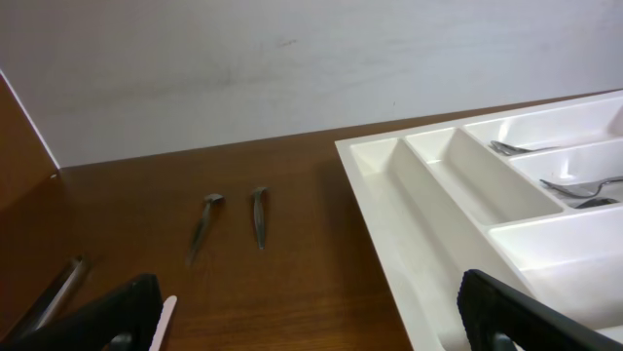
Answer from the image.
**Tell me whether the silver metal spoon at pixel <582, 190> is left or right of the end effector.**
Right, judging by the image.

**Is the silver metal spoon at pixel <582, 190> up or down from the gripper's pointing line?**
Shift down.

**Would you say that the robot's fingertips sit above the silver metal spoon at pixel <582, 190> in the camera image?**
No.

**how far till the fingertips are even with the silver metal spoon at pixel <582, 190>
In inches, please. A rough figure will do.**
I'd say 10 inches.

